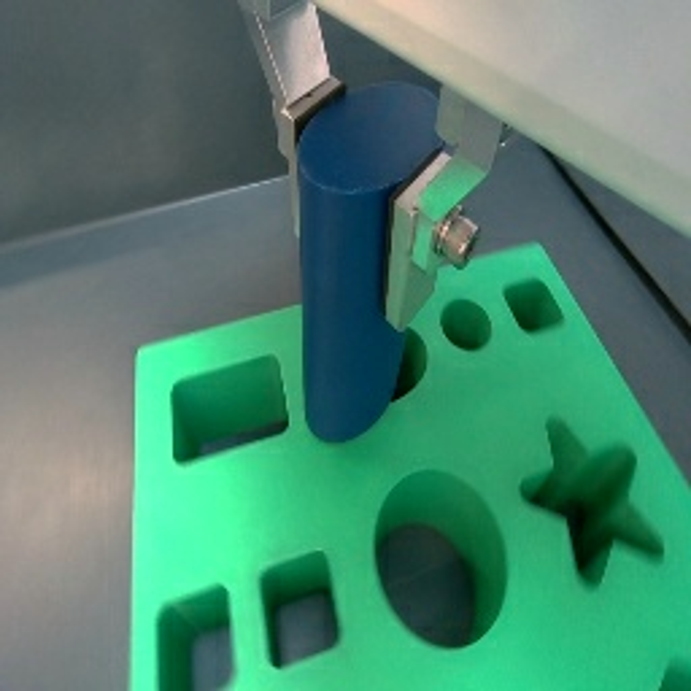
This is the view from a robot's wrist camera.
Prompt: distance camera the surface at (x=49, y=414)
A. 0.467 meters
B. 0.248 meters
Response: B

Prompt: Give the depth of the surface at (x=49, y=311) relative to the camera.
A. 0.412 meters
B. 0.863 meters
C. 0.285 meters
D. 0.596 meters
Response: C

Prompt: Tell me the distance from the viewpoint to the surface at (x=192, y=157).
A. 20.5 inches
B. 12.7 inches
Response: B

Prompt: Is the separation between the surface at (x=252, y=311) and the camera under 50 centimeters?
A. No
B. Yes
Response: B

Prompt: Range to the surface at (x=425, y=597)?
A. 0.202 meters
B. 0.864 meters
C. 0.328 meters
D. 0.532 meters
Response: A

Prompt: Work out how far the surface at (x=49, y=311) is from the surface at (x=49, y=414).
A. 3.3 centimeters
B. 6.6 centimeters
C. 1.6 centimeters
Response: B

